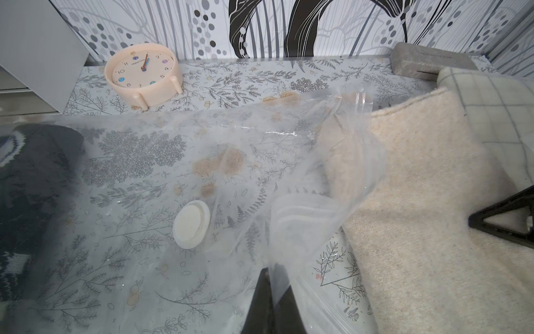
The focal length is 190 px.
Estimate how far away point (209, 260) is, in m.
0.247
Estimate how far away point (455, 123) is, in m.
0.263
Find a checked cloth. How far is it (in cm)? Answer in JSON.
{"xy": [491, 109], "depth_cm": 31.2}
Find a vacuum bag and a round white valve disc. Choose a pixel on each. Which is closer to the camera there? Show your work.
Vacuum bag: pixel (289, 138), depth ≈ 33.4 cm
Round white valve disc: pixel (191, 225), depth ≈ 26.6 cm
Compare the depths: 26.6 < 33.4
Answer: round white valve disc
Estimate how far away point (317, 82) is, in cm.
40.0
